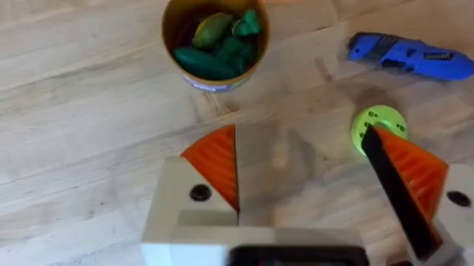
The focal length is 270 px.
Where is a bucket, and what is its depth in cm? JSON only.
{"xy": [185, 11], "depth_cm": 38.9}
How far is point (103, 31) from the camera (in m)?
0.426
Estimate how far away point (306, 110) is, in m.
0.458
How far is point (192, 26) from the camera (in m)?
0.412
